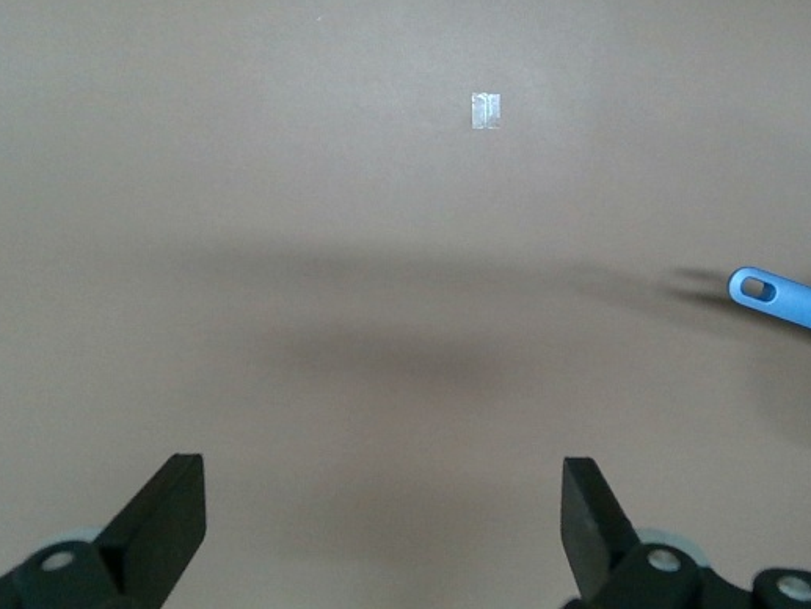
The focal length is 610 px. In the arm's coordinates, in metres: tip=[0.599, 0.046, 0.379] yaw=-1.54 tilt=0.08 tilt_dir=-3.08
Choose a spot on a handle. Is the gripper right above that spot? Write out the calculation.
Handle: at (761, 291)
Spot straight below the gripper: (411, 233)
Error right in the image ≈ 0.287 m
Error up in the image ≈ -0.042 m
Image right, in the arm's axes = (cos(yaw), sin(yaw)) = (cos(-1.54), sin(-1.54)) = (0.031, -1.000)
Image up, in the arm's axes = (-sin(yaw), cos(yaw)) = (1.000, 0.031)
Move = error right · image right + error up · image up = 0.287 · (0.031, -1.000) + (-0.042) · (1.000, 0.031) = (-0.033, -0.288) m
Target = tip + move = (0.599, 0.046) + (-0.033, -0.288) = (0.566, -0.242) m
Length of the move = √((-0.033)² + (-0.288)²) = 0.290 m
Lined up (within 0.02 m)? 0.290 ≥ 0.02, so no
